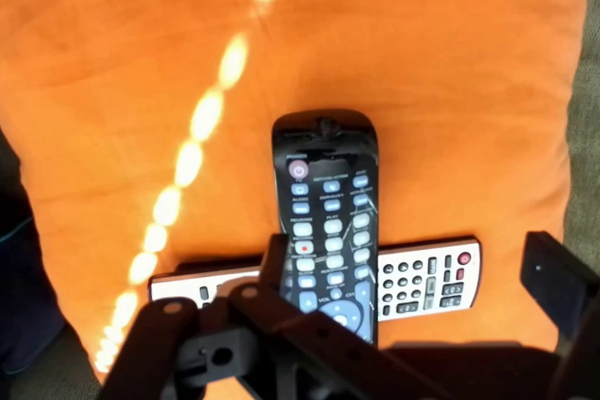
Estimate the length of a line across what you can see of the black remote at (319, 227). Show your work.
Actual span ≈ 4.6 cm
Opposite edges: (281, 227), (377, 227)
Span in the image = 377 - 281 = 96 px
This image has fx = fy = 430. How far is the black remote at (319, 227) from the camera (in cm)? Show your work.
Distance = focal length × actual span / span in the image = 430 × 4.6 / 96 = 20.6 cm
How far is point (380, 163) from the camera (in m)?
0.22
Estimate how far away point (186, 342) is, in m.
0.10
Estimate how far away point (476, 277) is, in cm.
26.0
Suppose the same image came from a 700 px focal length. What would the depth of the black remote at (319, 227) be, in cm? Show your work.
Distance = focal length × actual span / span in the image = 700 × 4.6 / 96 = 33.5 cm
